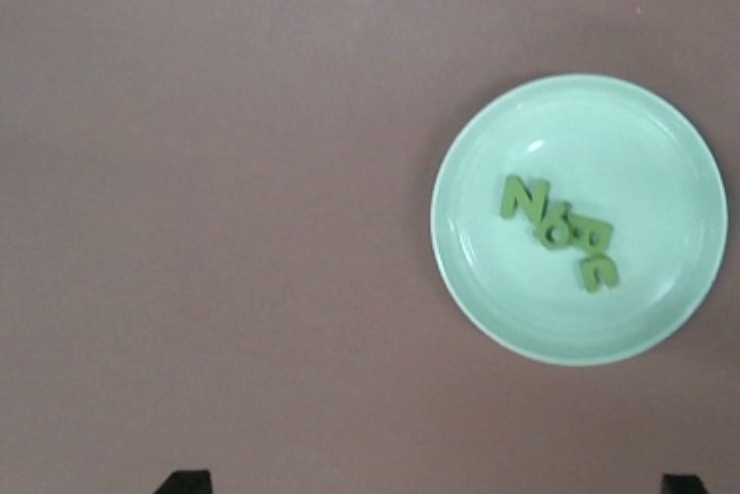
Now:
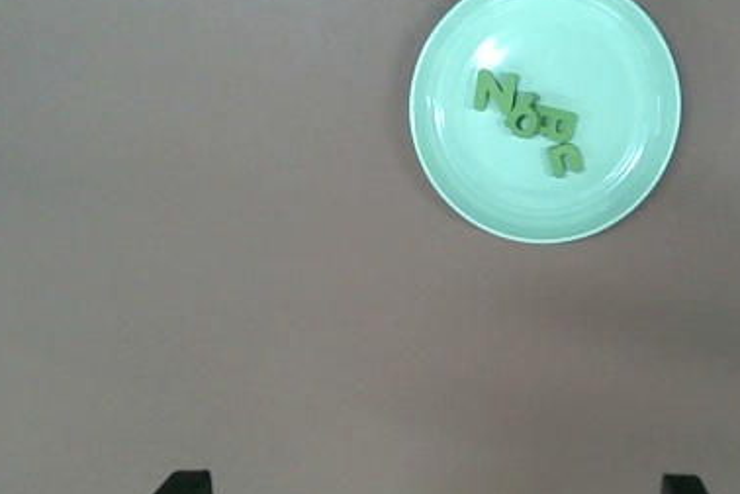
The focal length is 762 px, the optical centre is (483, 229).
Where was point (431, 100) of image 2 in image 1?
[455, 204]
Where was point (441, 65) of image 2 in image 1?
[467, 167]
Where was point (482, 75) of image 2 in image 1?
[510, 181]
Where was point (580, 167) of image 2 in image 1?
[614, 282]
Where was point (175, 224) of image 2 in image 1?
[182, 325]
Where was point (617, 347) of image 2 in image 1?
[651, 472]
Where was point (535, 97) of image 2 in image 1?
[567, 206]
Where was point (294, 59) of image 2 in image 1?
[310, 158]
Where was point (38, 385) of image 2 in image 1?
[37, 485]
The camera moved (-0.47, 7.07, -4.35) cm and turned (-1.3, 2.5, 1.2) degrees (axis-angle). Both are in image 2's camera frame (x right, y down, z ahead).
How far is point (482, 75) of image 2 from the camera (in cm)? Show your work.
Match in image 1: (510, 181)
Lens distortion: small
Corrected for the turn = (510, 181) rotated by (1.3, -2.5, -1.2) degrees = (476, 163)
Disparity in y = 163 - 75 = 88 px
Pixels from centre = 163 - 229 = -66 px
Depth = (focal length * move down - pixels from centre * move ahead) / disparity = (762 * 7.07 - (-66) * (-4.35)) / 88 = (5387.34 - 287.1) / 88 = 5100.24 / 88 = 58.0 cm
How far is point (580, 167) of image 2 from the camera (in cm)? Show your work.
Match in image 1: (614, 282)
Lens distortion: small
Corrected for the turn = (614, 282) rotated by (1.3, -2.5, -1.2) degrees = (581, 262)
Disparity in y = 262 - 167 = 95 px
Pixels from centre = 262 - 229 = 33 px
Depth = (focal length * move down - pixels from centre * move ahead) / disparity = (762 * 7.07 - 33 * (-4.35)) / 95 = (5387.34 - (-143.55)) / 95 = 5530.89 / 95 = 58.2 cm
